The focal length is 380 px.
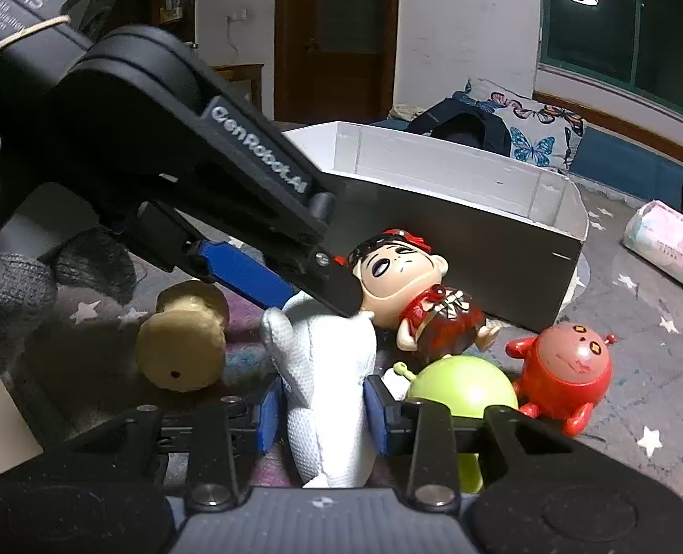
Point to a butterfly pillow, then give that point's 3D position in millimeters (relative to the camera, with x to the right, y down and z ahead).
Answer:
(533,131), at (861, -656, 1465)

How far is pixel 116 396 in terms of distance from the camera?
186 mm

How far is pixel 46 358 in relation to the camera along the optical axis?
0.663ft

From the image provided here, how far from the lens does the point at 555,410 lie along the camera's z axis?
0.573 feet

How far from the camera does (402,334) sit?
0.692 feet

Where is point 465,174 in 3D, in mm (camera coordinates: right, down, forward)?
(143, -118, 412)

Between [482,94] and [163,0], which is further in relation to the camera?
[163,0]

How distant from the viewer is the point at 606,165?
4.978ft

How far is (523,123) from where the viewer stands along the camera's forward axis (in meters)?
1.48

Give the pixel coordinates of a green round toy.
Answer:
(463, 392)

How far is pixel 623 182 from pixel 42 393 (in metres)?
2.15

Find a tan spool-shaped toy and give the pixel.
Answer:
[183, 336]

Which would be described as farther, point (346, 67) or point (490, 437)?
point (346, 67)

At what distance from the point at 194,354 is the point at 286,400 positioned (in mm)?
68

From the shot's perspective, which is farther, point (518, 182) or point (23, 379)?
point (518, 182)

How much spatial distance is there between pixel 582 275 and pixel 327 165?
1.095 feet

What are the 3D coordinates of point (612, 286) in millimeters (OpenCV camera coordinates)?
(275, 7, 315)

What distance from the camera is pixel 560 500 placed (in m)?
0.05

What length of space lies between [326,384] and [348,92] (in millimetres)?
2590

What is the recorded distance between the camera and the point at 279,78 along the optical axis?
2373 mm
